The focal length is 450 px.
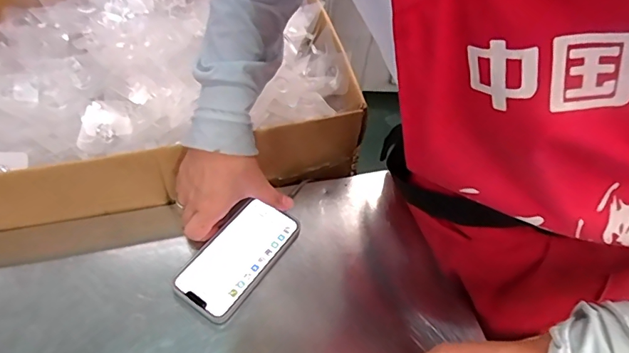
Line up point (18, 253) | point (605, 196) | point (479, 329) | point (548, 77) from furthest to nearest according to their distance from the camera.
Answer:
point (18, 253), point (479, 329), point (605, 196), point (548, 77)

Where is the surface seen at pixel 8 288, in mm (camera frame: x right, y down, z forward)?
(-321, 118, 471)

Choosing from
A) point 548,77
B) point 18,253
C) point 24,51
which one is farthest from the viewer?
point 24,51

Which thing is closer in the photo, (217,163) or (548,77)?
(548,77)

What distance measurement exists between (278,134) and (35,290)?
1.006 ft

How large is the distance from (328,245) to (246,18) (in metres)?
0.270

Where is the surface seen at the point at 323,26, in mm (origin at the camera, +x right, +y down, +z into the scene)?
(12, -214, 644)

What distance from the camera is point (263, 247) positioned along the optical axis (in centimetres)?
51.1

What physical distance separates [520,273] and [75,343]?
435mm

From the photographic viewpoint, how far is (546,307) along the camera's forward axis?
0.437 m

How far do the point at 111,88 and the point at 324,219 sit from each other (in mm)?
324

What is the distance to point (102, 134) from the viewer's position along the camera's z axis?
54.6 cm

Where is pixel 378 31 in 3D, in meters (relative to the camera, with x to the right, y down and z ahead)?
(0.042, -0.094, 0.294)

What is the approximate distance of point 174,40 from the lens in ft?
2.148

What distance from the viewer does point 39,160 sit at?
52.4 centimetres

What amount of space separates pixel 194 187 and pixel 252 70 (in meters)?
0.138

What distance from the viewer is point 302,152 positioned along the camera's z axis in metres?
0.555

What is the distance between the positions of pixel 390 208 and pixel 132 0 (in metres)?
0.493

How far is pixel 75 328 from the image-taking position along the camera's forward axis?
0.452 meters

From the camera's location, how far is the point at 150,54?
62.6cm

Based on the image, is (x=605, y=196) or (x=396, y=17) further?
(x=605, y=196)

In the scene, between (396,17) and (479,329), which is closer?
(396,17)

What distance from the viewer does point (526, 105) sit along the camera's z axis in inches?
9.22
